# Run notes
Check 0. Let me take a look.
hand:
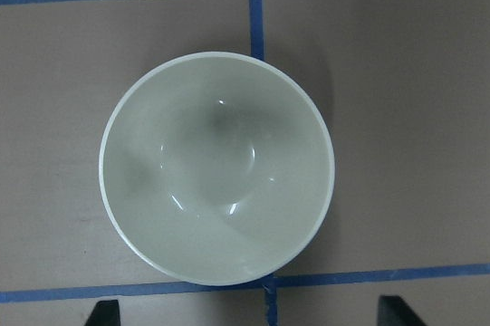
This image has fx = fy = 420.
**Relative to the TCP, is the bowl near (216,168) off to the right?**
No

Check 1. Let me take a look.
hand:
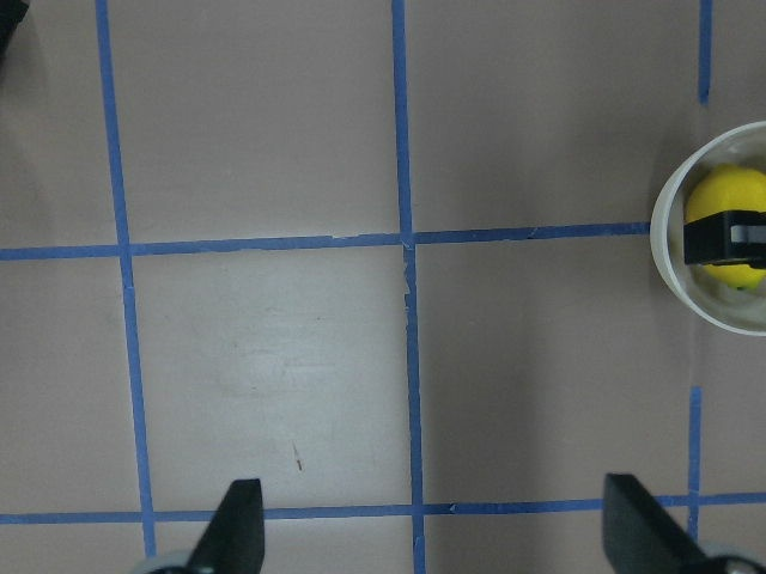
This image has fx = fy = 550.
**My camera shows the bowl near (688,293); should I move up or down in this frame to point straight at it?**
Up

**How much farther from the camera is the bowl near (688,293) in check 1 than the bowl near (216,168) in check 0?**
4 inches

